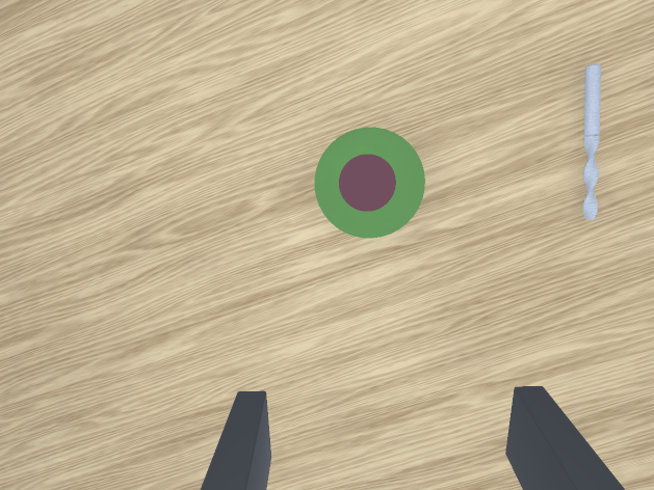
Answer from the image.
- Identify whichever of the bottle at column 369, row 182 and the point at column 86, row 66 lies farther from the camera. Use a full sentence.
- Between the bottle at column 369, row 182 and the point at column 86, row 66, the greater distance from the camera belongs to the point at column 86, row 66.
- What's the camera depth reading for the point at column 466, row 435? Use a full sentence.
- The camera's distance to the point at column 466, row 435 comes out to 0.402 m.
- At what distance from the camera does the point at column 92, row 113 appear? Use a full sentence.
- The depth of the point at column 92, row 113 is 0.403 m.
